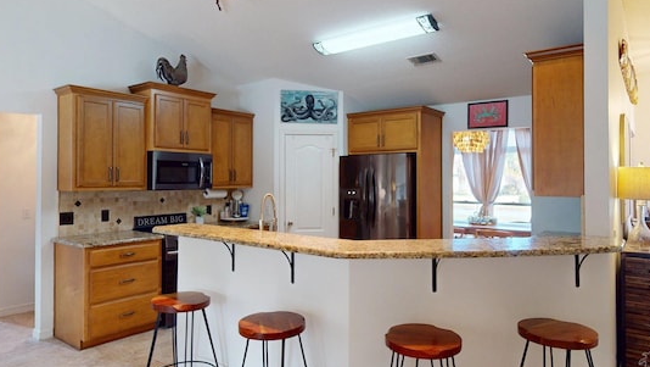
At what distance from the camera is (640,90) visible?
18.0 ft

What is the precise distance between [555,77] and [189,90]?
132 inches

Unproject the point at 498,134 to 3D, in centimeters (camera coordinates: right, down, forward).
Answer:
(288, -81, 716)

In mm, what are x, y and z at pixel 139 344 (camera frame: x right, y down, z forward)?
(-1568, 1354, 3627)

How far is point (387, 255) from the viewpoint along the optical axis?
1.99m

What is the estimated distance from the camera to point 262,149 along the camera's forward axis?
5.20 meters

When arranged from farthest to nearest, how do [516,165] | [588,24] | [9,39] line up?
1. [516,165]
2. [9,39]
3. [588,24]

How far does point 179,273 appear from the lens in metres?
2.93

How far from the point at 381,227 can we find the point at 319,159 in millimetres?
1103

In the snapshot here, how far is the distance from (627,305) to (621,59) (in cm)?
184

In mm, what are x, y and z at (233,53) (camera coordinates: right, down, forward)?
(-991, -1404, 4564)

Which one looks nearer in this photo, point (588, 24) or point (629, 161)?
point (588, 24)

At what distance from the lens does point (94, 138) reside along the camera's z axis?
148 inches

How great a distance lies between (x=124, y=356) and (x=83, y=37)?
2883 mm

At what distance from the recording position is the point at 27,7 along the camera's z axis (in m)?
3.65

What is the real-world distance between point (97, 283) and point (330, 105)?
3.04 m

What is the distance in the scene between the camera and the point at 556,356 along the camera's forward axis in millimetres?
2337

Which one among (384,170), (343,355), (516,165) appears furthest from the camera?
(516,165)

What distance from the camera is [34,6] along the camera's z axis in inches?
145

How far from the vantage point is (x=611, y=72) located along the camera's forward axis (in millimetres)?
2701

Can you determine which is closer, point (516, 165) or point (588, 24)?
point (588, 24)

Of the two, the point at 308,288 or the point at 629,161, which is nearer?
the point at 308,288

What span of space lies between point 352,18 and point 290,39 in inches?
29.2
